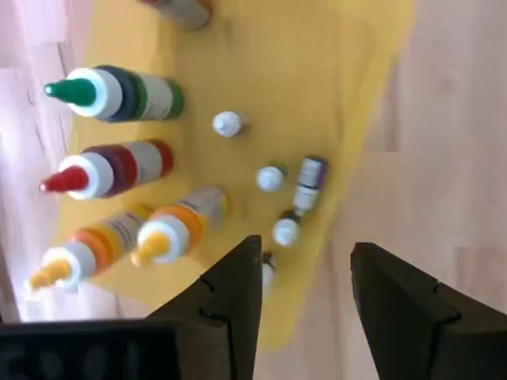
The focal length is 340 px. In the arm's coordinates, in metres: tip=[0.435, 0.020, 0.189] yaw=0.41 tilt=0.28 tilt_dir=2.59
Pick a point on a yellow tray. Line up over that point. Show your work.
Yellow tray: at (284, 62)
Going straight down, the gripper lands at: (327, 190)
Gap right in the picture ≈ -0.034 m
Gap up in the picture ≈ 0.101 m
Picture right, in the arm's axes = (cos(yaw), sin(yaw)) = (cos(0.41), sin(0.41)) = (0.917, 0.399)
Picture up, in the arm's axes = (-sin(yaw), cos(yaw)) = (-0.399, 0.917)
Move = gap right × picture right + gap up × picture up = -0.034 × (0.917, 0.399) + 0.101 × (-0.399, 0.917) = (-0.071, 0.079) m
Goal = tip + move = (0.435, 0.020) + (-0.071, 0.079) = (0.364, 0.099) m
Distance to move = √((-0.071)² + 0.079²) = 0.106 m
Already lined up (within 0.02 m)? 0.106 ≥ 0.02, so no
